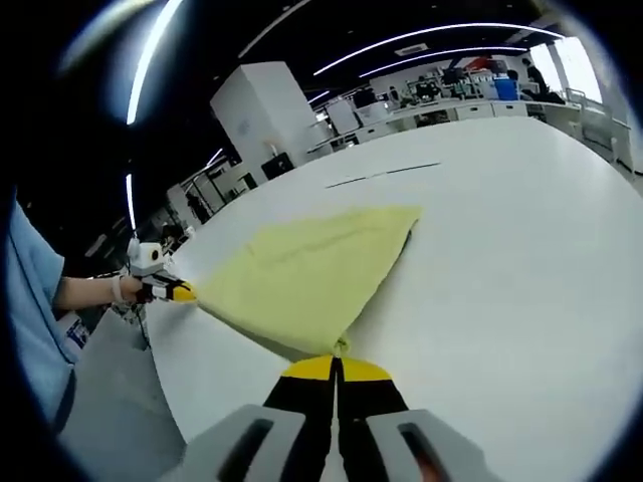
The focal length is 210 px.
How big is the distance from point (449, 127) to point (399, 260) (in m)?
0.779

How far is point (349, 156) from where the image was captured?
2.700 ft

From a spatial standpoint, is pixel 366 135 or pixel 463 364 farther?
pixel 366 135

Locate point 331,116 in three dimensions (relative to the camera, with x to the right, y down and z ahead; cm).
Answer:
(-1.7, -165.6, 211.3)

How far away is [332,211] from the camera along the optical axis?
1.313 feet

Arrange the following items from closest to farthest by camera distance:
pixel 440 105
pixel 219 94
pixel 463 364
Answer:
1. pixel 463 364
2. pixel 440 105
3. pixel 219 94

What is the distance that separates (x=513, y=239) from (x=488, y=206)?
0.233 feet

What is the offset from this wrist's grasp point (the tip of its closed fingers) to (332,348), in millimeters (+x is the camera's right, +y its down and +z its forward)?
(-12, 12, 18)

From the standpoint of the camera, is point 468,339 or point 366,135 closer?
point 468,339

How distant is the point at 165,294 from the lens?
305 mm

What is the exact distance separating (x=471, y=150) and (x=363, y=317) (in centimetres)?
45.6

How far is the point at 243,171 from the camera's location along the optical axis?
125.69 inches

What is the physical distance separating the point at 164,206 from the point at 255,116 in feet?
14.809

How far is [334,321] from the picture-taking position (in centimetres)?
16.5

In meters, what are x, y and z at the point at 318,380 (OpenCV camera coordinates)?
(-0.006, 0.055, 0.083)

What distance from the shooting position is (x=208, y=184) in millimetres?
5478

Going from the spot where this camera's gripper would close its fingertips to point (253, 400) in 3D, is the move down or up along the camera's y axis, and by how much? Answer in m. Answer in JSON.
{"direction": "down", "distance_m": 0.072}

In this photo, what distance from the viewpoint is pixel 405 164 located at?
443 mm

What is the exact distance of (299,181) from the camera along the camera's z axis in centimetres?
82.7

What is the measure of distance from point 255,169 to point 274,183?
2.225 m

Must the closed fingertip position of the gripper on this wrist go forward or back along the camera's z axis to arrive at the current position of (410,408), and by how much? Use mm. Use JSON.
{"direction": "back", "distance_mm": 28}

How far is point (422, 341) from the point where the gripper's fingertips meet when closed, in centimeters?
5.3

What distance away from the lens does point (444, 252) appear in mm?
189

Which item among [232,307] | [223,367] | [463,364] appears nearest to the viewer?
[463,364]

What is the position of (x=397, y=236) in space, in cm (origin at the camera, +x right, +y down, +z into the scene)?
(7.1, -2.2, 22.4)

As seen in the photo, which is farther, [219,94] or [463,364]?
[219,94]

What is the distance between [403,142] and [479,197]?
0.547 meters
